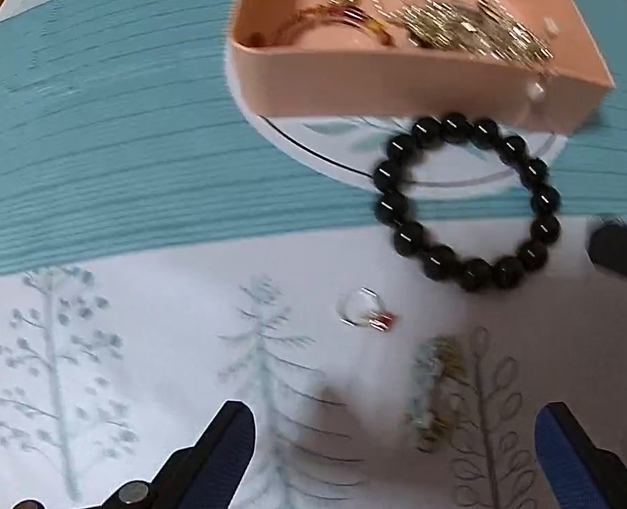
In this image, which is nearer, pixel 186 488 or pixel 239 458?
pixel 186 488

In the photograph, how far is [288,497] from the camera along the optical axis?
0.471 feet

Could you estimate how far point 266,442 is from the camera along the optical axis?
0.151 metres

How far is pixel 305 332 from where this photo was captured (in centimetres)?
16.4

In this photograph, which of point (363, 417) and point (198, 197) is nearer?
point (363, 417)

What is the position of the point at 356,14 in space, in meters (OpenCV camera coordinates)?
(0.018, -0.136, 0.209)

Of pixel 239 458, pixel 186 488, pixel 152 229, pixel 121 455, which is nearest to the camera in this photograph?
pixel 186 488

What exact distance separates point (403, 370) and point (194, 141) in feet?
0.464

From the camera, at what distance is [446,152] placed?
19.0 cm

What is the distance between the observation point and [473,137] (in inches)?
7.35

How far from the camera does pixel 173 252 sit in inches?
6.92

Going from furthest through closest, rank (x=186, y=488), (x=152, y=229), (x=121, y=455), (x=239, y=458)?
(x=152, y=229), (x=121, y=455), (x=239, y=458), (x=186, y=488)

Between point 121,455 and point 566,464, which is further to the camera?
point 121,455

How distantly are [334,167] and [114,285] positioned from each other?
4.37 inches

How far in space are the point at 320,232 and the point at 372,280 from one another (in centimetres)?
3.0

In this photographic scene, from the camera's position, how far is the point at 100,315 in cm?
16.8

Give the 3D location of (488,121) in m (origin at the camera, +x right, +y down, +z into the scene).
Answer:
(0.081, -0.066, 0.182)

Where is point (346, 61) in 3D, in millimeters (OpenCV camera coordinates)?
(10, -79, 159)

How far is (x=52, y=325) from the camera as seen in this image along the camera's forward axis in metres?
0.166

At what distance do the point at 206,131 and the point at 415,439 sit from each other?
0.167 metres

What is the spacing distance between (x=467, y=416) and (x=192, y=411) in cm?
11.1

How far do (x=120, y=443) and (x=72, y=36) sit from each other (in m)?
0.252

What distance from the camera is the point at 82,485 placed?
0.144 meters
